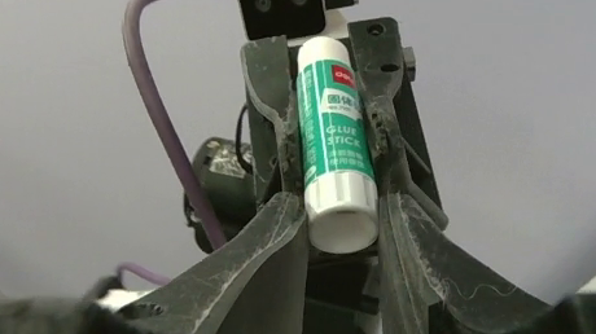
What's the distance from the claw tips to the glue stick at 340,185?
Roughly 0.008 m
